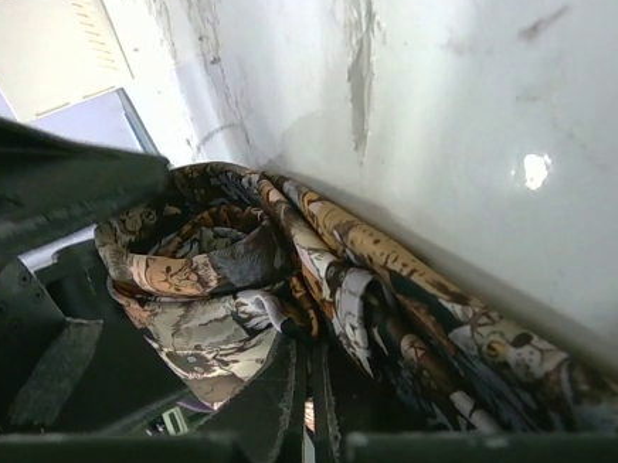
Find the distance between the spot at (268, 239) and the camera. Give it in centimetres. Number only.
13.3

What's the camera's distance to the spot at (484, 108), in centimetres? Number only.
5.4

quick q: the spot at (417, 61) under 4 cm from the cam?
No

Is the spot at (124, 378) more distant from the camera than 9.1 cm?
Yes

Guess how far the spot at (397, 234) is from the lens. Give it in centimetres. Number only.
8.8

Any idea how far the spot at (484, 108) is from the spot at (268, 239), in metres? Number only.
0.084

